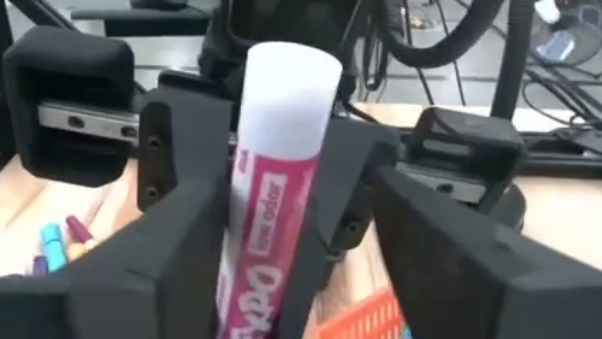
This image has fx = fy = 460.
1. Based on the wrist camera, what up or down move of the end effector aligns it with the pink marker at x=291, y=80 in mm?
28 mm up.
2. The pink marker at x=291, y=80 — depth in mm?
The camera is 90 mm from the pink marker at x=291, y=80.
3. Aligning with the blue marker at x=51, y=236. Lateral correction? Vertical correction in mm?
I'd say 196 mm to the left and 207 mm down.
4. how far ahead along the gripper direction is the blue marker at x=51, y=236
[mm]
252 mm forward.
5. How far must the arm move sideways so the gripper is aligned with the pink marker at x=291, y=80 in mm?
For the pink marker at x=291, y=80: 3 mm to the left.
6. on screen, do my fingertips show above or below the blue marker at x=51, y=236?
The fingertips appear above the blue marker at x=51, y=236 in the picture.
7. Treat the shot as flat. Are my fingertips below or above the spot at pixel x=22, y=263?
The fingertips appear above the spot at pixel x=22, y=263 in the shot.
